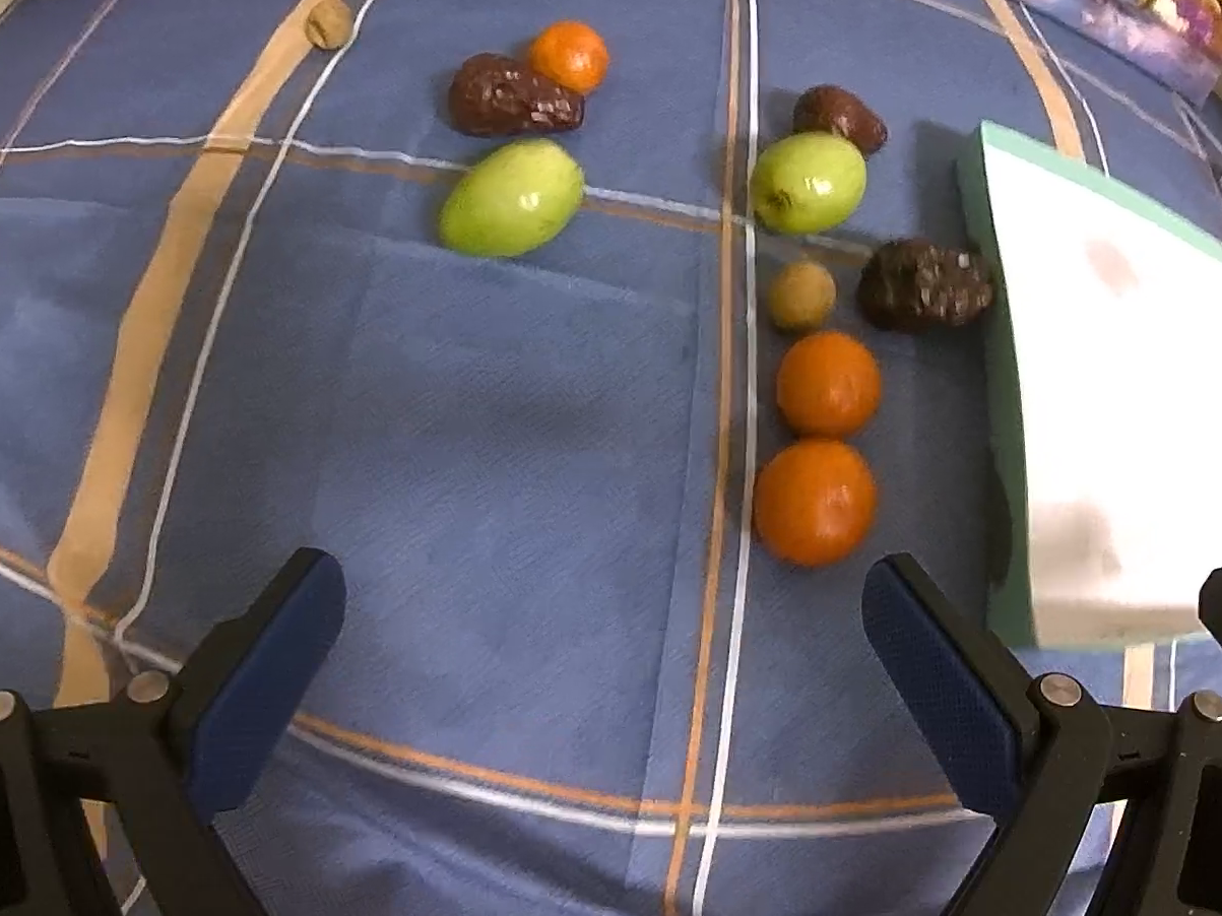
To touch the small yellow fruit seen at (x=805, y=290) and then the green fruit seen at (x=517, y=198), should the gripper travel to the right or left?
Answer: left
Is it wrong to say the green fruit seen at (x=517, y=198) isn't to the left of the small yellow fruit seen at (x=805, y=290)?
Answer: yes
